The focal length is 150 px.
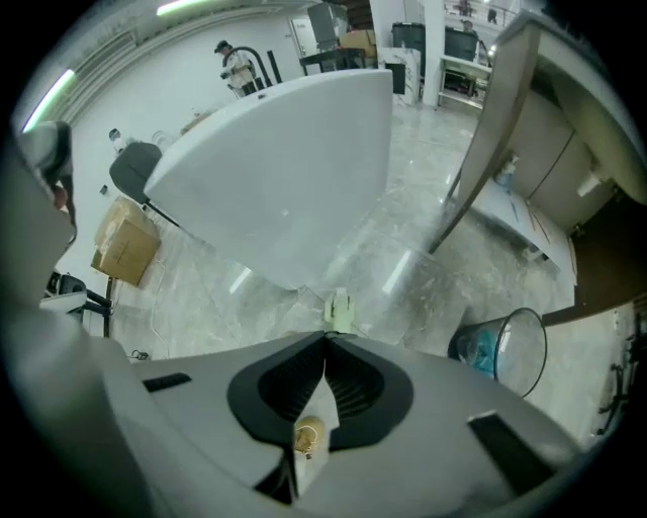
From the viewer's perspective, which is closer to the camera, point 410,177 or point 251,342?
point 251,342

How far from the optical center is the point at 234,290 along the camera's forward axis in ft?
2.199

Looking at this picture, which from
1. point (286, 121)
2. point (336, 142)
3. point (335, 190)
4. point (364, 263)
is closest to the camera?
point (286, 121)

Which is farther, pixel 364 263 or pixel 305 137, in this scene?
pixel 364 263

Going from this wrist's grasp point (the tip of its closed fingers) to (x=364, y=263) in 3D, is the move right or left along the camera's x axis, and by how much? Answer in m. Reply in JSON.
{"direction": "right", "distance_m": 0.164}

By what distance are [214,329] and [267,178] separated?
2.435 feet

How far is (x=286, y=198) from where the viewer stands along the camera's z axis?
12.40 inches

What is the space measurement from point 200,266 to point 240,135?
0.933 meters

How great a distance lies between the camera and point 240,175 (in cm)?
21.2

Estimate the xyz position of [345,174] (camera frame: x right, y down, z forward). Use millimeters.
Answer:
(61, -245, 419)

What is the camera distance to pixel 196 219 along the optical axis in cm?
19.6

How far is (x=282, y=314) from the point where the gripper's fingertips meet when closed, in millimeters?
527

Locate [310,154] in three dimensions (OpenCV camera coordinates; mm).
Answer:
(-30, -221, 292)

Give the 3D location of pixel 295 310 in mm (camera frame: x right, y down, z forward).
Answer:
(-113, 208, 572)

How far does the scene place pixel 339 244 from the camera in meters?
0.644

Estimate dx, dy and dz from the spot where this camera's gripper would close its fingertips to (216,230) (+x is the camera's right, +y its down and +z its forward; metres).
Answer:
(-0.182, -0.100, 0.127)

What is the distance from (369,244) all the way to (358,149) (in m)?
0.363

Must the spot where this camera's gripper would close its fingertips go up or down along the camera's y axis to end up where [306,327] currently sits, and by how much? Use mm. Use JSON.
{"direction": "down", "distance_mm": 209}

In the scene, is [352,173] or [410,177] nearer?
[352,173]

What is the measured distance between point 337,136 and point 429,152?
3.120ft

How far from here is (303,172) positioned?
308mm

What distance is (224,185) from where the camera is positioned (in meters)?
0.203

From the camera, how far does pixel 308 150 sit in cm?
28.3

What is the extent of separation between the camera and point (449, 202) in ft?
2.035

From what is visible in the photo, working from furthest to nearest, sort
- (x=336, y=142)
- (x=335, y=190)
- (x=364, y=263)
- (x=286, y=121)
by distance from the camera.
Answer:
(x=364, y=263), (x=335, y=190), (x=336, y=142), (x=286, y=121)

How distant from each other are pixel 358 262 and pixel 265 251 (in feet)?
1.221

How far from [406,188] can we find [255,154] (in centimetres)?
76.4
